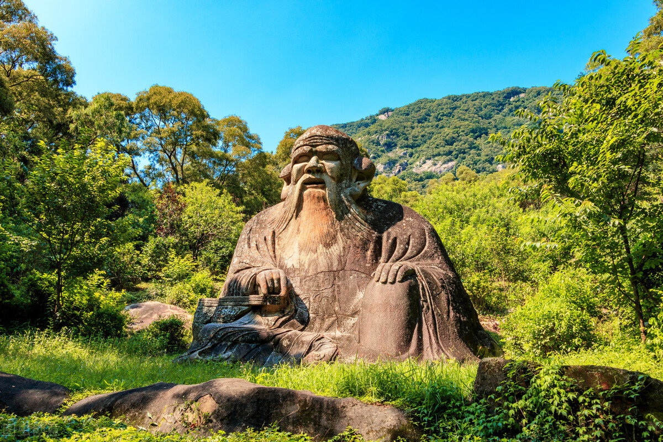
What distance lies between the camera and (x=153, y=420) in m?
2.68

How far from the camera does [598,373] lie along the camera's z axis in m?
2.46

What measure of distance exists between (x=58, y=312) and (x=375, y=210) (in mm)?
6173

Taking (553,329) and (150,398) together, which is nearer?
(150,398)

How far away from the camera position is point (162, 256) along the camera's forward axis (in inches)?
605

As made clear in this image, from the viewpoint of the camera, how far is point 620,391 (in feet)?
7.76

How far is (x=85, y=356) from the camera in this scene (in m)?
5.52

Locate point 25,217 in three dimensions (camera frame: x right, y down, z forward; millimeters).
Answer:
(-5618, -56, 7500)

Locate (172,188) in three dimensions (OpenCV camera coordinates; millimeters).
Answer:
(-7125, -1470, 18281)

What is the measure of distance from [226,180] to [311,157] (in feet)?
67.1

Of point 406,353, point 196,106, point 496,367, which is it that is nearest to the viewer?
point 496,367

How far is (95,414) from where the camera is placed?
275cm

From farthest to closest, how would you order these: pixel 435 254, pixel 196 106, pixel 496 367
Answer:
pixel 196 106, pixel 435 254, pixel 496 367

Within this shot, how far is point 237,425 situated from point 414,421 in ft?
3.69

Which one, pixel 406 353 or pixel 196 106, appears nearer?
pixel 406 353

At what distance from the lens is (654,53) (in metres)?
4.51

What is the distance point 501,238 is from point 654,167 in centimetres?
385

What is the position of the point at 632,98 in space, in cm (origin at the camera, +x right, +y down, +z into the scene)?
(338, -138, 459)

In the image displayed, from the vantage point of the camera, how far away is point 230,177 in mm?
25422

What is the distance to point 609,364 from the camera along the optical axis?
476cm

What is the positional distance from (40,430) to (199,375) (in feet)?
5.68

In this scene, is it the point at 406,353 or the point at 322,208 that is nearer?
the point at 406,353

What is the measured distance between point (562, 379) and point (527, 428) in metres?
0.37
